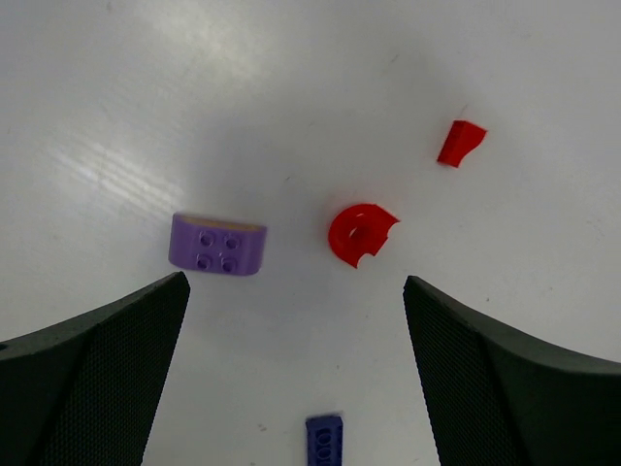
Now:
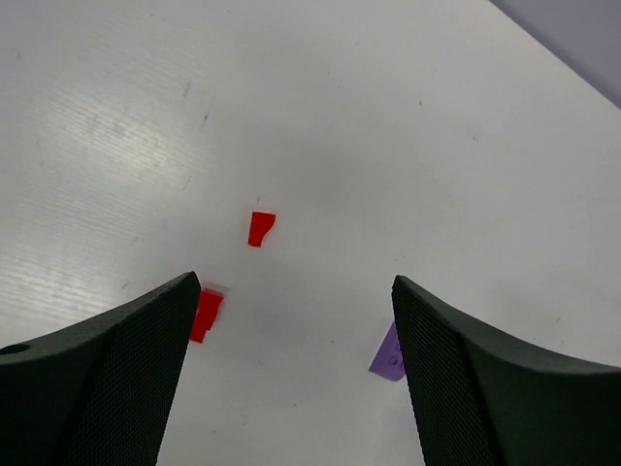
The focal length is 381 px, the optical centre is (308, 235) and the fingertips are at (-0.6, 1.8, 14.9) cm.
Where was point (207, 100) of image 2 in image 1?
out of view
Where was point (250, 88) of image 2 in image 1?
out of view
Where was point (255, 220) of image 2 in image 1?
[458, 133]
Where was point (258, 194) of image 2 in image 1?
[467, 99]
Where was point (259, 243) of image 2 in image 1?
[456, 164]
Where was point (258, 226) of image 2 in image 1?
[460, 142]
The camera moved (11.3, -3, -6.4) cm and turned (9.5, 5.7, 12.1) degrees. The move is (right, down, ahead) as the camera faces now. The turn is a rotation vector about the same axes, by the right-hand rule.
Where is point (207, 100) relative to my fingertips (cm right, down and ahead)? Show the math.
Match in image 1: out of view, so can't triangulate
Estimated depth ~ 33.0 cm
Right of the camera ~ -8.9 cm
Down from the camera ~ -11.8 cm
Offset = (right, down, depth) - fingertips = (-8.9, -11.8, 33.0) - (-0.6, 1.8, 14.9) = (-8.3, -13.6, 18.1) cm
If I closed now, would that point be between the fingertips? no
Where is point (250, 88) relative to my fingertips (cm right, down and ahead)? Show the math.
Match in image 1: out of view, so can't triangulate
Estimated depth ~ 34.2 cm
Right of the camera = (x - centre x) * depth / focal length = (250 - 308) * 34.2 / 381 = -5.2 cm
Down from the camera = (y - centre y) * depth / focal length = (88 - 235) * 34.2 / 381 = -13.2 cm
Offset = (right, down, depth) - fingertips = (-5.2, -13.2, 34.2) - (-0.6, 1.8, 14.9) = (-4.6, -15.0, 19.3) cm
If I closed now, would that point be between the fingertips? no
